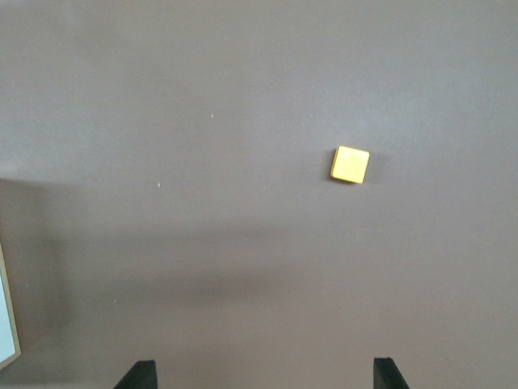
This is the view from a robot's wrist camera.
From where the picture was taken, the yellow block at [349, 164] is about 60.6 cm away.
A grasp on the yellow block at [349, 164] requires a jaw opening of about 5.3 cm.
